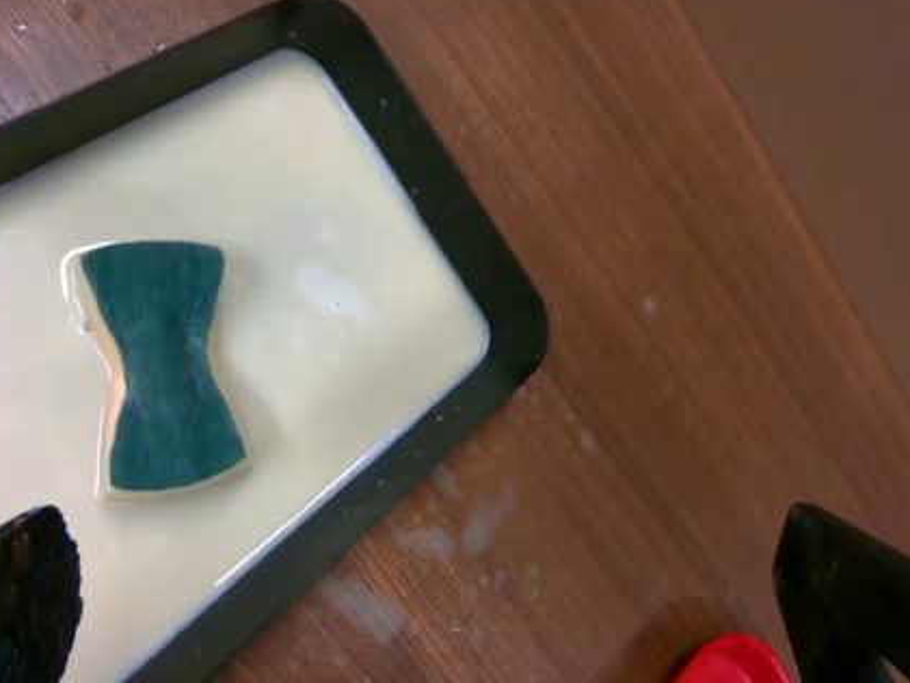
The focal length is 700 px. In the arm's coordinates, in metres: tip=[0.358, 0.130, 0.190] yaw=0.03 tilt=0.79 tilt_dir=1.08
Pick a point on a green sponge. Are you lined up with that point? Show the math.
Green sponge: pixel (174, 444)
Where the gripper would land if lowered straight down: (201, 482)
Gap right in the picture ≈ -0.011 m
Gap up in the picture ≈ 0.013 m
Picture right, in the arm's axes = (cos(yaw), sin(yaw)) = (cos(0.03), sin(0.03)) = (1.000, 0.030)
Picture up, in the arm's axes = (-sin(yaw), cos(yaw)) = (-0.030, 1.000)
Move = gap right × picture right + gap up × picture up = -0.011 × (1.000, 0.030) + 0.013 × (-0.030, 1.000) = (-0.011, 0.013) m
Target = tip + move = (0.358, 0.130) + (-0.011, 0.013) = (0.347, 0.143) m
Distance to move = √((-0.011)² + 0.013²) = 0.017 m
Lined up (within 0.02 m)? 0.017 < 0.02, so yes
